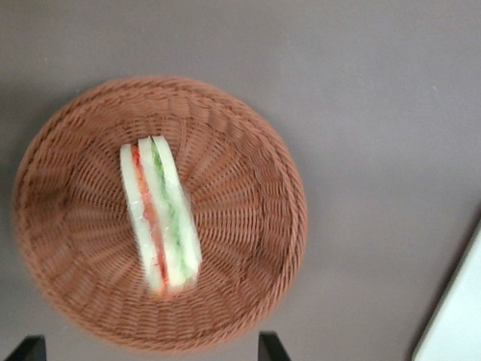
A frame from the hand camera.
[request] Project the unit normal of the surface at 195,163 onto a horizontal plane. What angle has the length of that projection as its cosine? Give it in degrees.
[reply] 81°
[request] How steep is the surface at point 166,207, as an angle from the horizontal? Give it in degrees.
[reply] 44°
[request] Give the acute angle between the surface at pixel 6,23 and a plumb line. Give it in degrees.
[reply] 90°
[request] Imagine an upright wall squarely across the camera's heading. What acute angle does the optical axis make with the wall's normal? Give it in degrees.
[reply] 76°
